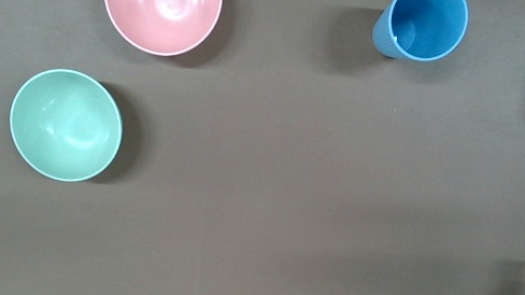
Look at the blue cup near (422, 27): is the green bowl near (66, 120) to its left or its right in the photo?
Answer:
left
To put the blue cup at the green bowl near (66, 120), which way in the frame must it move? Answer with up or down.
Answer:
down
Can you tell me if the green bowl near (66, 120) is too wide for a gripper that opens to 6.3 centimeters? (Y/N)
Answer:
Y
